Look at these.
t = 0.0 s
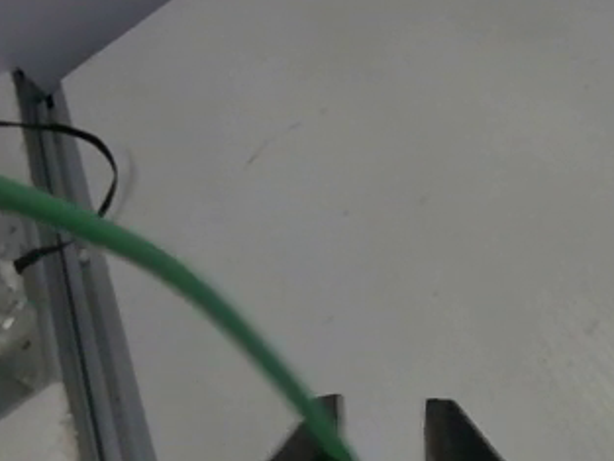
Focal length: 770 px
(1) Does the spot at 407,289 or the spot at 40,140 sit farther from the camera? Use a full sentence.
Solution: Of the spot at 407,289 and the spot at 40,140, the more distant from the viewpoint is the spot at 40,140.
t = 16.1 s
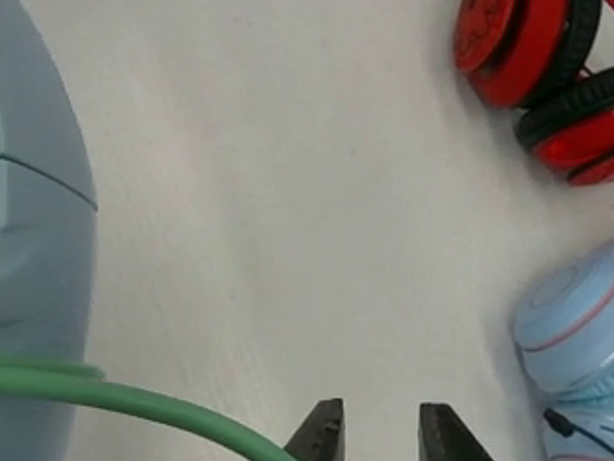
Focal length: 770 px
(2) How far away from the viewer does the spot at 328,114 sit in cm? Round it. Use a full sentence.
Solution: Seen from the camera, the spot at 328,114 lies at a depth of 44 cm.
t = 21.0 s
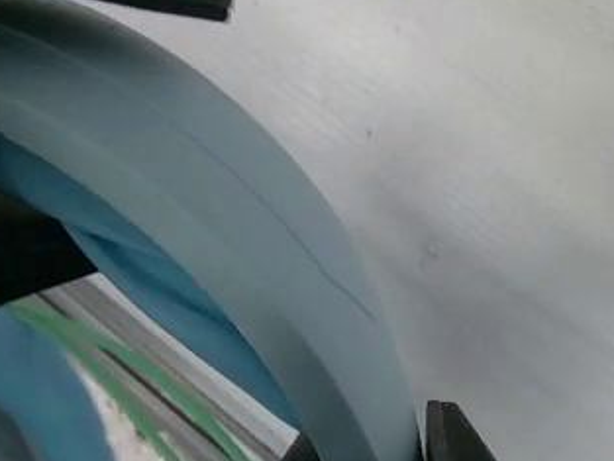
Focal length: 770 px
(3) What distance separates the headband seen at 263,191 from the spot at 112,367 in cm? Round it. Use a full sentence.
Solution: The actual distance between the headband seen at 263,191 and the spot at 112,367 is close to 31 cm.
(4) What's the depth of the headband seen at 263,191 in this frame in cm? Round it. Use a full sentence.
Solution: The headband seen at 263,191 has a depth from the camera of 11 cm.
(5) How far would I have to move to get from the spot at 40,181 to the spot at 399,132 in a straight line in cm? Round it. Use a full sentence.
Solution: Measured point to point, the spot at 40,181 and the spot at 399,132 are 22 cm apart.
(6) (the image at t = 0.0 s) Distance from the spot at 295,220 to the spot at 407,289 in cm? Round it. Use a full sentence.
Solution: The distance of the spot at 407,289 from the spot at 295,220 is about 10 cm.
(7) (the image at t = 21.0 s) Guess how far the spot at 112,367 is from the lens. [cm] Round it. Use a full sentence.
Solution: The distance from the camera to the spot at 112,367 comes out to 40 cm.
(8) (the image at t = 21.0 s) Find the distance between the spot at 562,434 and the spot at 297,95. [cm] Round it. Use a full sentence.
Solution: In the real scene, the spot at 562,434 and the spot at 297,95 are separated by 17 cm, point to point.
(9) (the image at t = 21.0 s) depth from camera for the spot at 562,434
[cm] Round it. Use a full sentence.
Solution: Along the camera's viewing axis, the spot at 562,434 is 29 cm out.
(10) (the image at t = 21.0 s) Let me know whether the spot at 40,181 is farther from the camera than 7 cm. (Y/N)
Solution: Y.
